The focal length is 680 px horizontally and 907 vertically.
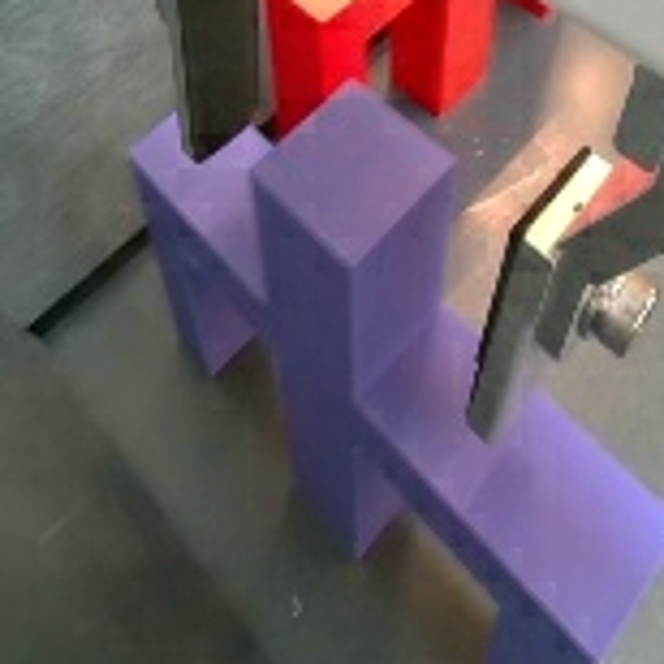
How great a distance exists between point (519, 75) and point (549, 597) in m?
0.22

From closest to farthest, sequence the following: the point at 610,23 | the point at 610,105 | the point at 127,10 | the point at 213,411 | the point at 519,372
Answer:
1. the point at 610,23
2. the point at 519,372
3. the point at 213,411
4. the point at 127,10
5. the point at 610,105

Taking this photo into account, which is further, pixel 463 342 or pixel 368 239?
pixel 463 342

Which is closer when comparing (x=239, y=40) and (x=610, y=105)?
(x=239, y=40)

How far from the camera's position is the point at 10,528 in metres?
0.16

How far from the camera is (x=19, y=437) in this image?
0.628 feet

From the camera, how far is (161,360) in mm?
244

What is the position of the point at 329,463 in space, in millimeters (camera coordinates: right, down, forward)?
(-1, 27, 184)

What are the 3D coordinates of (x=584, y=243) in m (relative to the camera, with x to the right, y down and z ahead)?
(0.037, -0.010, 0.102)

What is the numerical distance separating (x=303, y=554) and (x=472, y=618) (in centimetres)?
5.2

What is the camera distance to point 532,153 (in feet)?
0.93

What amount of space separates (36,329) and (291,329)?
0.455 ft

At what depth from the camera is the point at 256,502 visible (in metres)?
0.22

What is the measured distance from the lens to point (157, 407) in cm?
23.5

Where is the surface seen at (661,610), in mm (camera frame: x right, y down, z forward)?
(95, 60, 195)

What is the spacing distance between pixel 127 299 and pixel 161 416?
45mm

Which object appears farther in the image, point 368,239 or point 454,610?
point 454,610

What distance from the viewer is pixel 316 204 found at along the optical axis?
134 mm

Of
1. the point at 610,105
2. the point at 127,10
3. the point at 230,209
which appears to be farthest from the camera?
the point at 610,105

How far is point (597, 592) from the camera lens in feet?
0.43

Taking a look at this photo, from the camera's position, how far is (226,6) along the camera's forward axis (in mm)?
126

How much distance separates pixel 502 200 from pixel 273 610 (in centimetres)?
15.1

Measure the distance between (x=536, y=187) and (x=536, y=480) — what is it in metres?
0.15
